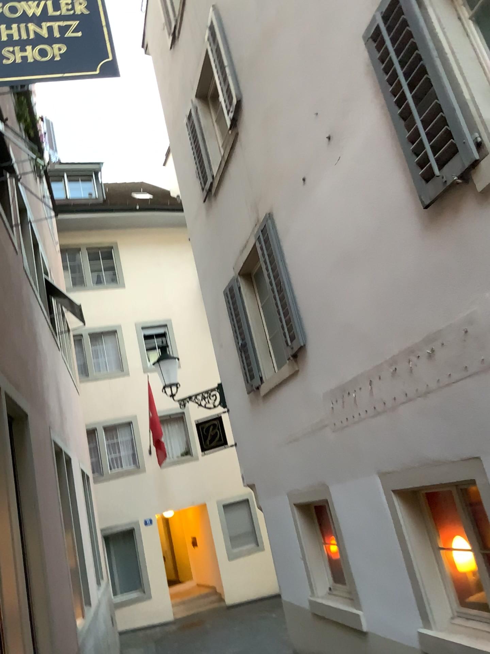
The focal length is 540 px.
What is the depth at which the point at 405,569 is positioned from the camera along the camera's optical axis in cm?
428

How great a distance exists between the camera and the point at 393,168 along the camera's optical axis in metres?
3.76

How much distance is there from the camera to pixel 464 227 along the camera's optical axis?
3.17m

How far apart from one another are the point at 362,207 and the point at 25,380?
10.3ft

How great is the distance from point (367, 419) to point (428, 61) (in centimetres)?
271

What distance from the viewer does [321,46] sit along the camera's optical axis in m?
4.46

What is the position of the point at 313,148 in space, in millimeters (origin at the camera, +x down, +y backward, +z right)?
(-1532, -4855, 626)

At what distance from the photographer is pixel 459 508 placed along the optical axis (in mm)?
3881

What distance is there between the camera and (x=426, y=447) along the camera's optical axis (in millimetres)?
3857

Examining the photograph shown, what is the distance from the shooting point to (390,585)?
4547mm

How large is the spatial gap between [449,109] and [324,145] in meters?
1.69

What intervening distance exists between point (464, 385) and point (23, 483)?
3207 mm

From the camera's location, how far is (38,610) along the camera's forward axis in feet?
14.2

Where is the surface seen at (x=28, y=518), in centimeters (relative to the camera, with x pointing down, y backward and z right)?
(152, -416, -165)

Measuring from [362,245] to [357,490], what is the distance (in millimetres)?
2176

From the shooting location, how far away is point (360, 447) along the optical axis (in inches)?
186

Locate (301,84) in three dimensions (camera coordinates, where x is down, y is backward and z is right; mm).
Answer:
(-2135, -4934, 520)
